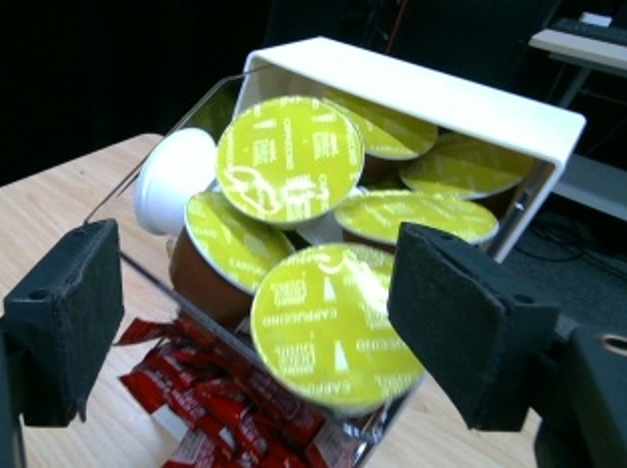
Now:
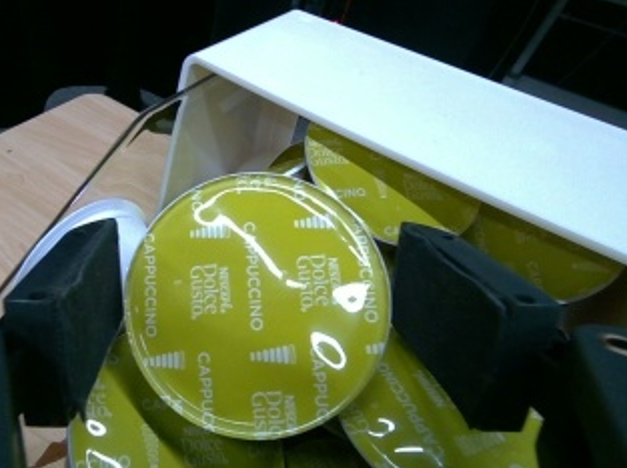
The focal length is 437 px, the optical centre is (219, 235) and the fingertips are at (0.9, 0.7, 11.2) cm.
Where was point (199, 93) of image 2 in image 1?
[257, 76]
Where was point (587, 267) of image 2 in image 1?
[504, 175]
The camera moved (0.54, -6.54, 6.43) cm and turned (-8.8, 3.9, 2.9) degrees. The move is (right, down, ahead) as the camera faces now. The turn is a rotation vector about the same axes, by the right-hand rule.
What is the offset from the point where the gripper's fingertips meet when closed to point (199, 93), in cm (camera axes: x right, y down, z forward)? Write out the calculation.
In image 1: (257, 76)
Lens distortion: small
With the camera's turn undone = (257, 76) rotated by (8.8, -3.9, -2.9) degrees = (218, -6)
Parallax in y = -6 − 93 = -99 px
Pixels from centre = -6 − 235 = -241 px
Depth = (focal length × move down − pixels from centre × move ahead) / parallax = (437 × (-6.54) − (-241) × 6.43) / (-99) = (-2857.98 − (-1549.63)) / (-99) = -1308.35 / (-99) = 13.2 cm
Right of the camera = (x − centre x) × depth / focal length = (199 − 219) × 13.2 / 437 = -0.6 cm
Down from the camera = (y − centre y) × depth / focal length = (93 − 235) × 13.2 / 437 = -4.3 cm
Offset = (right, down, depth) − fingertips = (-0.6, -4.3, 13.2) − (0.9, 0.7, 11.2) = (-1.5, -5.0, 2.0) cm
Between the fingers? no
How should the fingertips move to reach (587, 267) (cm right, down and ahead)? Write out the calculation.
In image 1: (504, 175)
Lens distortion: small
With the camera's turn undone = (504, 175) rotated by (8.8, -3.9, -2.9) degrees = (467, 95)
Parallax in y = 95 − 267 = -172 px
Pixels from centre = 95 − 235 = -140 px
Depth = (focal length × move down − pixels from centre × move ahead) / parallax = (437 × (-6.54) − (-140) × 6.43) / (-172) = (-2857.98 − (-900.2)) / (-172) = -1957.78 / (-172) = 11.4 cm
Right of the camera = (x − centre x) × depth / focal length = (587 − 219) × 11.4 / 437 = 9.6 cm
Down from the camera = (y − centre y) × depth / focal length = (267 − 235) × 11.4 / 437 = 0.8 cm
Offset = (right, down, depth) − fingertips = (9.6, 0.8, 11.4) − (0.9, 0.7, 11.2) = (8.7, 0.1, 0.2) cm
Between the fingers? no
